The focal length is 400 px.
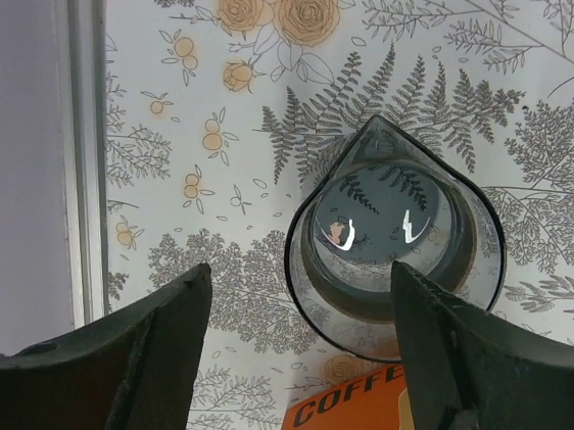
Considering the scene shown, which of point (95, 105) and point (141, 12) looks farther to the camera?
point (95, 105)

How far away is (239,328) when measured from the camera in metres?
0.287

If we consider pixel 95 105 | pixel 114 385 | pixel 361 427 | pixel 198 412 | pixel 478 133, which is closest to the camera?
pixel 114 385

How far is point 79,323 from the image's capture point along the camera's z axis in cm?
31.0

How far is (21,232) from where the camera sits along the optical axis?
294 millimetres

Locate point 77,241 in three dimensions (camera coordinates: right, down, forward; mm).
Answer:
(-153, 19, 297)

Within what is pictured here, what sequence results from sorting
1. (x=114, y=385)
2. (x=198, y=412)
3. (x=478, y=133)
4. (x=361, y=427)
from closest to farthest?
(x=114, y=385), (x=361, y=427), (x=478, y=133), (x=198, y=412)

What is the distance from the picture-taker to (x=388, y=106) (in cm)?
24.2

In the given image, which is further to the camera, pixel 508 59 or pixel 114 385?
pixel 508 59

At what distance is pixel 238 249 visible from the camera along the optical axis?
0.904 feet

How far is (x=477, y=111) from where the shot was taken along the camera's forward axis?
235 millimetres

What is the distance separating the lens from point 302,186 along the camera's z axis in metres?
0.260

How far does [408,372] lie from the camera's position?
0.120m

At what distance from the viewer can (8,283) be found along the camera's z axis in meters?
0.288

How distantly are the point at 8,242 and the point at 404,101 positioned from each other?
28.3 centimetres

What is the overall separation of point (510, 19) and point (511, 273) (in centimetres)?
15.3

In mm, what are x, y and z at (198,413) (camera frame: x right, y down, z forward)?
(-67, 152, 306)

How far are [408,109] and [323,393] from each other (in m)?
0.202

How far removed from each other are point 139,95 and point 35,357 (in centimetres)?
23.2

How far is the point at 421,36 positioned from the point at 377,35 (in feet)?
0.084

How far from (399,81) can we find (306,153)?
71mm

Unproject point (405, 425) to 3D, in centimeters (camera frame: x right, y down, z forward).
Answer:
(6.2, 11.0, 20.3)

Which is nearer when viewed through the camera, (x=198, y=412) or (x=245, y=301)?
(x=245, y=301)
